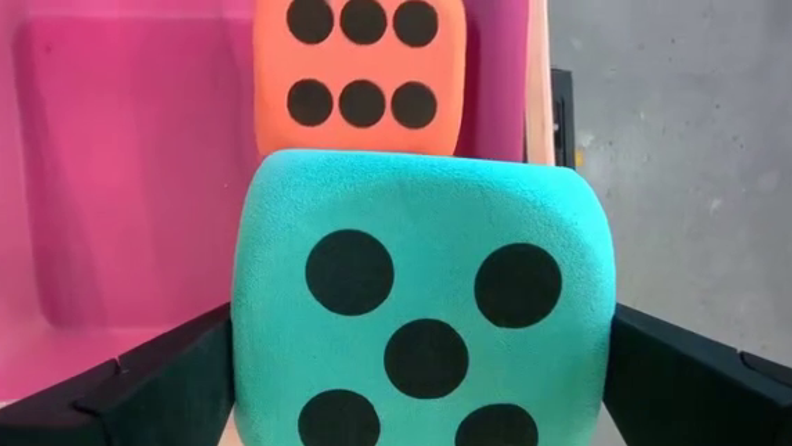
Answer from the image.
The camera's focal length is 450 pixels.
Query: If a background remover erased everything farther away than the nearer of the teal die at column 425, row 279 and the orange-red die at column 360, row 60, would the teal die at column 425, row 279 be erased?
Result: No.
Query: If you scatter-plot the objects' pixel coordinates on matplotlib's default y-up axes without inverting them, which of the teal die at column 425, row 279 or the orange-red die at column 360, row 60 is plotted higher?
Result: The teal die.
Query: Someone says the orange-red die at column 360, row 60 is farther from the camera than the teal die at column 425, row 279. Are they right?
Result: Yes.
